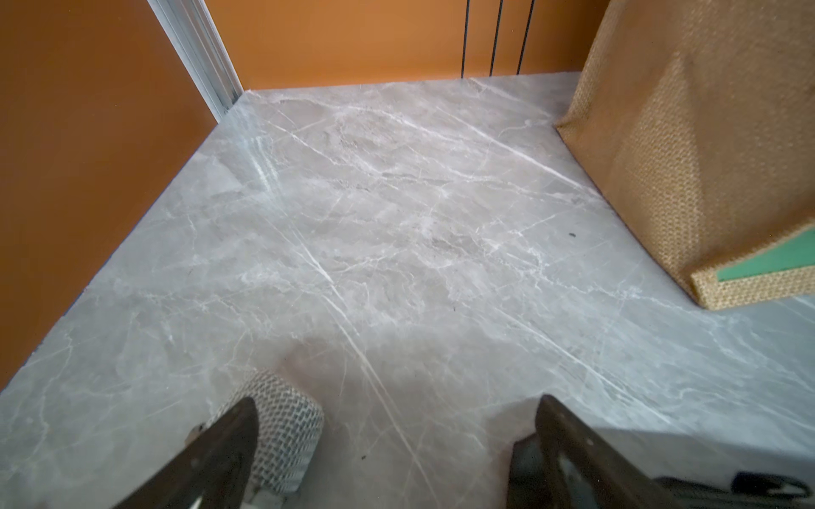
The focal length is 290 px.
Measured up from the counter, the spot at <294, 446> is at 4 cm.
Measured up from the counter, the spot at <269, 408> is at 4 cm.
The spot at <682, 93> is 7 cm above the counter.
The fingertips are 5 cm off the counter.
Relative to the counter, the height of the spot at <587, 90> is 4 cm.
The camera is 16 cm above the counter.
